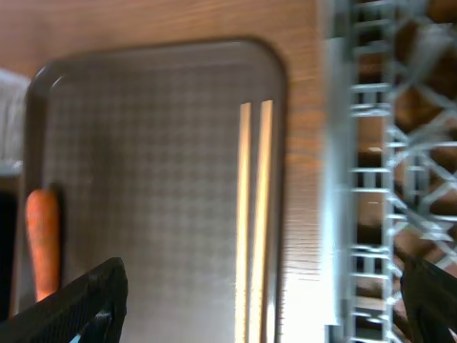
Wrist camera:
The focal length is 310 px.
<question>Which way is the carrot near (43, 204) from the gripper, left or right?</question>
<answer>left</answer>
<question>Estimate how much forward motion is left before the fingertips come level with the carrot. Answer in centimeters.</question>
<answer>20.9</answer>
